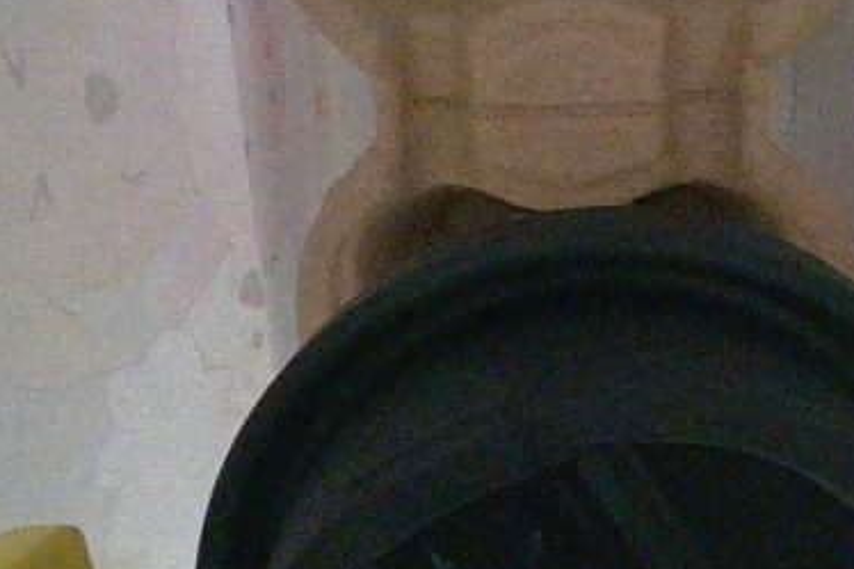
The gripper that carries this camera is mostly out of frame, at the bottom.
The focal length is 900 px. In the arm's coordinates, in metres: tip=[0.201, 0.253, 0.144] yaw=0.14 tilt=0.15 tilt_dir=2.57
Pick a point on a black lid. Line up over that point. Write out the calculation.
Black lid: pixel (597, 476)
Going straight down, the gripper lands at: (517, 562)
Error right in the image: about 0.008 m
Error up in the image: about 0.014 m
Image right, in the arm's axes = (cos(yaw), sin(yaw)) = (cos(0.14), sin(0.14)) = (0.990, 0.140)
Image up, in the arm's axes = (-sin(yaw), cos(yaw)) = (-0.140, 0.990)
Move = error right * image right + error up * image up = 0.008 * (0.990, 0.140) + 0.014 * (-0.140, 0.990) = (0.006, 0.015) m
New position = tip + move = (0.201, 0.253) + (0.006, 0.015) = (0.207, 0.268) m
Length of the move = sqrt(0.006^2 + 0.015^2) = 0.016 m
Lined up before the move (within 0.02 m)? 0.016 < 0.02, so yes
